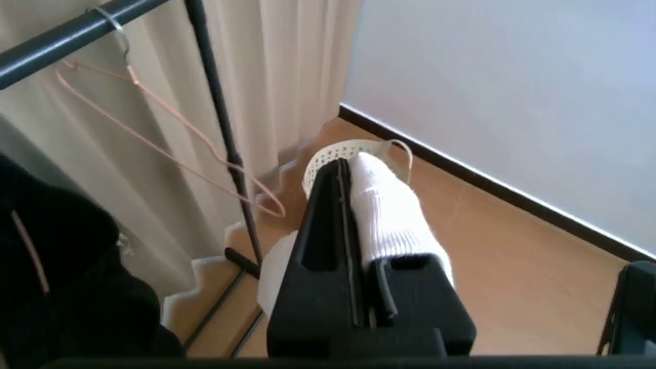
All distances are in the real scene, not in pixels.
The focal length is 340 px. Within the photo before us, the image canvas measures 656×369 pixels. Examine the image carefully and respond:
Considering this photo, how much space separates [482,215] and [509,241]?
6.39 inches

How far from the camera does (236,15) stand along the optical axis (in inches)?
31.20

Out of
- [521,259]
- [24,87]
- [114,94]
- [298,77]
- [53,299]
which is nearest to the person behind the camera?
[53,299]

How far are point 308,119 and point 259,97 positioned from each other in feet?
1.73

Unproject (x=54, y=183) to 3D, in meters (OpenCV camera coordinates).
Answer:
(-0.460, -0.001, 0.567)

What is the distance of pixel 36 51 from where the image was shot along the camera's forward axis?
264 millimetres

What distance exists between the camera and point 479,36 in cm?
115.9

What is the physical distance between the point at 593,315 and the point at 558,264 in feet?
0.72

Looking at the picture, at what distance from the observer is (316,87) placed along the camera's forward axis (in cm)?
142.5

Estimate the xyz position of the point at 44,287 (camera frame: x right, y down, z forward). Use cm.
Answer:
(-31.7, 11.7, 37.7)

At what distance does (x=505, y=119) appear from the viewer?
132.4cm

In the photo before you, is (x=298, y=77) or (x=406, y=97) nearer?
(x=298, y=77)

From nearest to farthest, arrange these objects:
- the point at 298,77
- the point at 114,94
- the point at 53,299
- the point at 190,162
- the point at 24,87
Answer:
the point at 53,299
the point at 24,87
the point at 114,94
the point at 190,162
the point at 298,77

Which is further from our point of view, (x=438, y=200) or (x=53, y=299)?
(x=438, y=200)

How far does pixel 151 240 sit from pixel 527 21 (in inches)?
50.82

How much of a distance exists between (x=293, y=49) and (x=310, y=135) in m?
0.67

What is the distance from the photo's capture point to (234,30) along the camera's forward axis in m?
0.82

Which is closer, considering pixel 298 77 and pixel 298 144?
pixel 298 77

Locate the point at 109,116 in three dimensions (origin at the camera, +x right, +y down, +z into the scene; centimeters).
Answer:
(-38.9, -12.3, 60.2)

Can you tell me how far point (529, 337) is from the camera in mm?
1289

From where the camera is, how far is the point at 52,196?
432 millimetres

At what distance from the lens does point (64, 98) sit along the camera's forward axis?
0.54m

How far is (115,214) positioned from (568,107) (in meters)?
1.41
